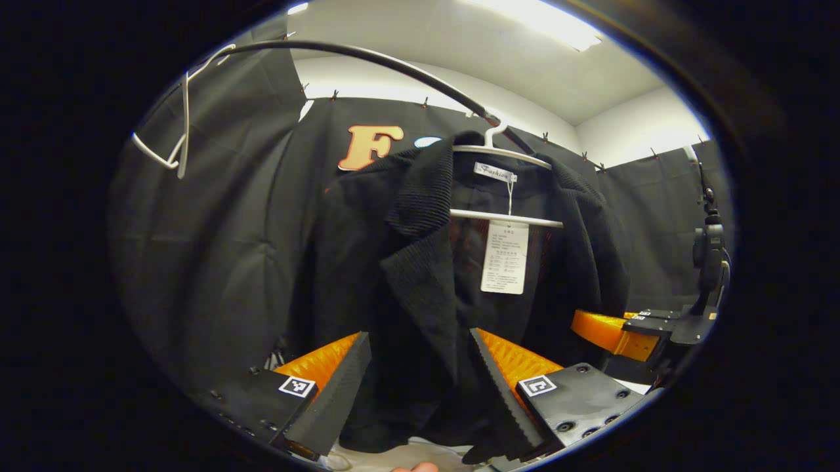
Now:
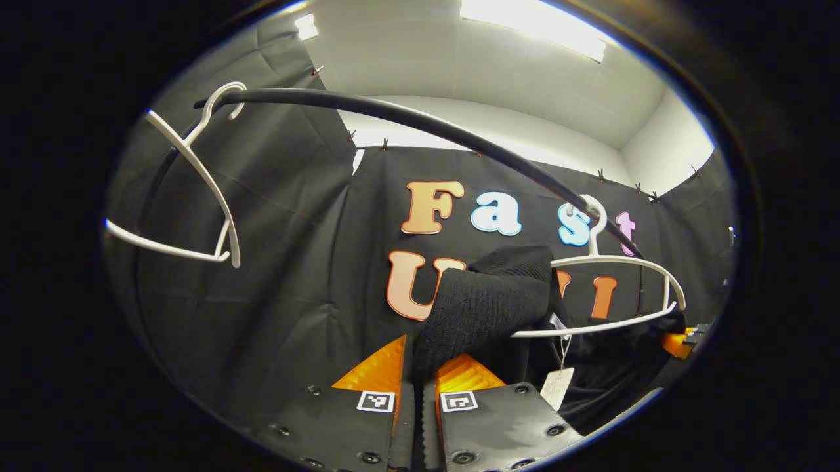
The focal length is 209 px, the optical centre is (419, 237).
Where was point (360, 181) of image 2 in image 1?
[305, 126]
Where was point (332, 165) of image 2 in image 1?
[280, 112]
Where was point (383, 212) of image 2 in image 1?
[324, 154]
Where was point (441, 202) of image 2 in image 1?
[380, 144]
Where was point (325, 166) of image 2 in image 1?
[273, 113]
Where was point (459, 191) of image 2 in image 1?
[399, 135]
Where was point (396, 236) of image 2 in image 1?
[333, 174]
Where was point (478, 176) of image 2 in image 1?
[420, 123]
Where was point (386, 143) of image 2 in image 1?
[336, 94]
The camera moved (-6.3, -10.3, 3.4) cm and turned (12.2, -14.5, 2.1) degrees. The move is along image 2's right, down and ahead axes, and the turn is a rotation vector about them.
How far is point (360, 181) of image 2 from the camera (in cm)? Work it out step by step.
Match in image 1: (305, 126)
Lens distortion: too large to triangulate
Estimated depth ≈ 106.0 cm
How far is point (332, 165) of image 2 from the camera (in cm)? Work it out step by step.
Match in image 1: (280, 112)
Lens distortion: too large to triangulate
Estimated depth ≈ 92.5 cm
